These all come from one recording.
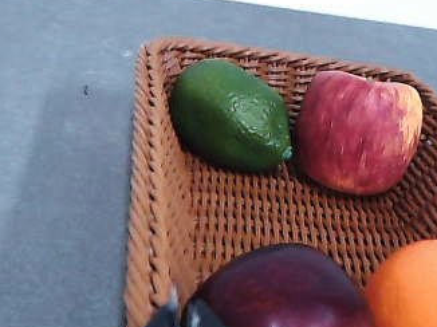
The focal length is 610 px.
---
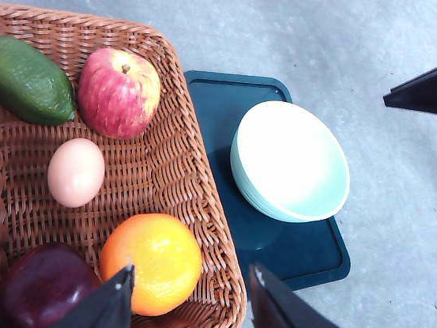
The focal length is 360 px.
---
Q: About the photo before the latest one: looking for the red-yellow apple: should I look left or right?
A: Right.
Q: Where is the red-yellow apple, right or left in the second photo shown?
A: Left.
